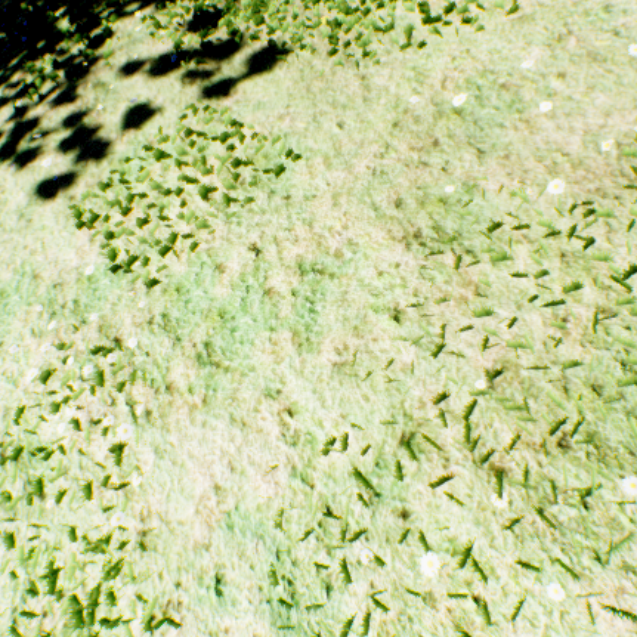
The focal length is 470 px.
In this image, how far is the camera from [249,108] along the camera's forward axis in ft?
12.7

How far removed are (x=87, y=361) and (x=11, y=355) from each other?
76cm

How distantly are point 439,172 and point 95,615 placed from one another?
3103 millimetres

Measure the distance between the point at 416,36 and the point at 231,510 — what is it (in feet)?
11.5

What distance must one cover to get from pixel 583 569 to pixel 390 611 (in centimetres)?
76

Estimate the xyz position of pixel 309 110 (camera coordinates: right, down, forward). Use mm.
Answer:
(-73, -1626, 3593)

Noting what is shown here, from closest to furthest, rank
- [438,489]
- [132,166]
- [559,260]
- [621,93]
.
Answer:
[438,489] → [559,260] → [621,93] → [132,166]

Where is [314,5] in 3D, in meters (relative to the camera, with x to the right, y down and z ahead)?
(-0.04, -2.83, 4.12)

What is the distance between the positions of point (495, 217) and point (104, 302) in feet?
8.79

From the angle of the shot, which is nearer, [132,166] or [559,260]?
[559,260]

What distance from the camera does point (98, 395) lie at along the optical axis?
3024 mm

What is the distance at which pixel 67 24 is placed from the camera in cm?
590

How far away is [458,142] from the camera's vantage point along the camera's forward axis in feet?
9.65

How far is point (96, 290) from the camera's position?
347cm

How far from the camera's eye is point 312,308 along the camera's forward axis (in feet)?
8.97

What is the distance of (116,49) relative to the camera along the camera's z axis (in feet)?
16.5

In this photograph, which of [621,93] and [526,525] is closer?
[526,525]

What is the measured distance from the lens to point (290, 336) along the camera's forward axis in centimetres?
269

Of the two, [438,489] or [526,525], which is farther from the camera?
[438,489]

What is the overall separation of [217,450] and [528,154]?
7.90ft

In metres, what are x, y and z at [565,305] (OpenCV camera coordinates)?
(1.16, -0.07, 2.26)

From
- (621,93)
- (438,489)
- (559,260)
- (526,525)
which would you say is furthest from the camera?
(621,93)

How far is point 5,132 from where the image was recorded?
203 inches
